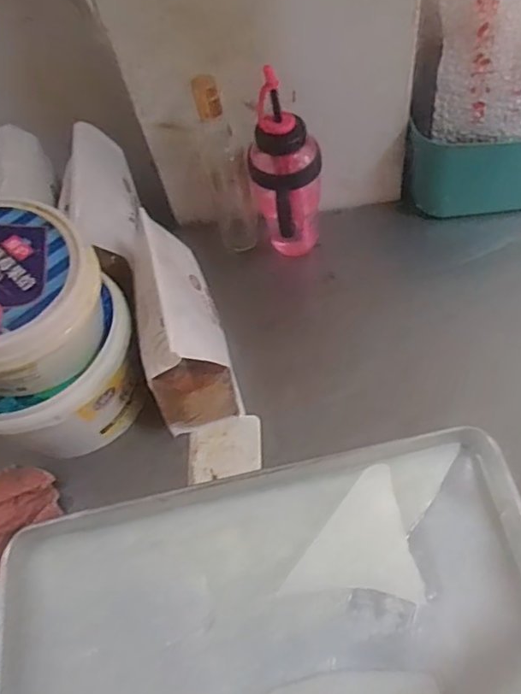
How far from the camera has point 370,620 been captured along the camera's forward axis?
0.595m

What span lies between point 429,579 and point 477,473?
0.141 m

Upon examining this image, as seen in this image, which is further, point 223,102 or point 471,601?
point 223,102

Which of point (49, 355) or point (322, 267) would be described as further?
point (322, 267)

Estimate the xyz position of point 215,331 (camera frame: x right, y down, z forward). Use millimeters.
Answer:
(-52, -18, 672)

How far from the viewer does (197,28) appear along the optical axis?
2.272 ft

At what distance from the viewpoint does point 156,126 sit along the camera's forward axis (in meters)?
0.808

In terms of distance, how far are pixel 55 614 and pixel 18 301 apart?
1.137ft

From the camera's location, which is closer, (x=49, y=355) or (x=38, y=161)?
(x=49, y=355)

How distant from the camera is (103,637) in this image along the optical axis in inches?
24.46

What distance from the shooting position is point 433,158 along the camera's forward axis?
0.805 metres

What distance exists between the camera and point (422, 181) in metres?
0.838

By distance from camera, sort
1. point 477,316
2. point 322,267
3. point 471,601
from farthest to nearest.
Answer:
point 322,267
point 477,316
point 471,601

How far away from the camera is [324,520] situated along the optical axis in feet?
2.100

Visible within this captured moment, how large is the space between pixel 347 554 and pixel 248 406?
0.781 feet

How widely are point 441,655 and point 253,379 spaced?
40.8cm

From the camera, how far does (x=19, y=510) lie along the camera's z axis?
69.8 cm

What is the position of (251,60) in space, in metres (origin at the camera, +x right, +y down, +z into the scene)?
(-0.008, -0.358, 0.714)

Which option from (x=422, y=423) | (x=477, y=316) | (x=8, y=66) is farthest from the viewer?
(x=8, y=66)

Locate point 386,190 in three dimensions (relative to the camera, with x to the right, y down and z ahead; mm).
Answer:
(203, -250, 883)

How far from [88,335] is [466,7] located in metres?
0.625

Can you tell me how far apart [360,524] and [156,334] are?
0.321m

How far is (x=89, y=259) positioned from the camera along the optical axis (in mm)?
632
